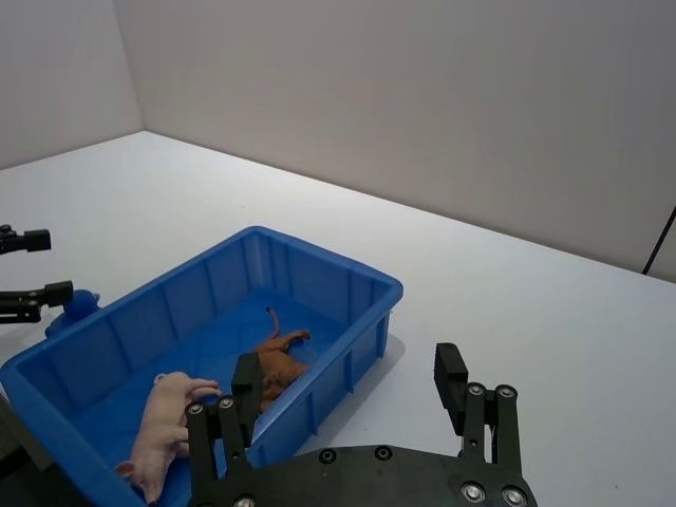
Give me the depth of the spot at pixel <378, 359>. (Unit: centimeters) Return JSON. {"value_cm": 36.9}
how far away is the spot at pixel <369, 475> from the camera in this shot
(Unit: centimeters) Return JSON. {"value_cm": 10.5}
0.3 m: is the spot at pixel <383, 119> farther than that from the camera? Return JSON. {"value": true}
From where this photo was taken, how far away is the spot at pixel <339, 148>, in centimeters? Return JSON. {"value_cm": 64.8}
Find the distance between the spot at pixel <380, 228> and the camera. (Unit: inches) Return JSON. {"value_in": 21.9}
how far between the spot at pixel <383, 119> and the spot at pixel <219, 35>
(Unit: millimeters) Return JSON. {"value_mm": 322}
